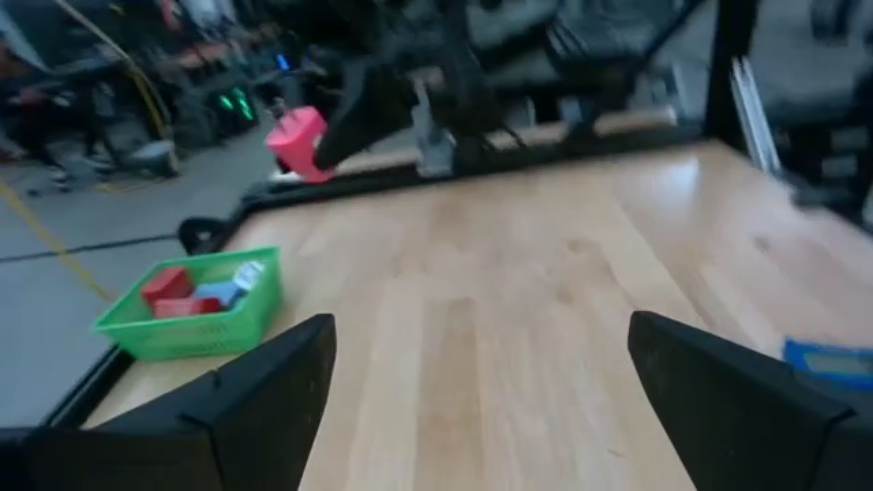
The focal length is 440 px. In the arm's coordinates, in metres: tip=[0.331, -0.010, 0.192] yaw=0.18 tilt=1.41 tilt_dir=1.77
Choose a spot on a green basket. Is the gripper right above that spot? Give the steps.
Green basket: pixel (220, 333)
Going straight down, the gripper lands: below the image
Gap right in the image ≈ -0.245 m
Gap up in the image ≈ 0.236 m
Image right, in the arm's axes = (cos(yaw), sin(yaw)) = (cos(0.18), sin(0.18)) = (0.984, 0.179)
Image up, in the arm's axes = (-sin(yaw), cos(yaw)) = (-0.179, 0.984)
Move = gap right · image right + gap up · image up = -0.245 · (0.984, 0.179) + 0.236 · (-0.179, 0.984) = (-0.283, 0.188) m
New position = tip + move = (0.331, -0.010) + (-0.283, 0.188) = (0.048, 0.178) m
Length of the move = √((-0.283)² + 0.188²) = 0.340 m
Lined up (within 0.02 m)? 0.340 ≥ 0.02, so no
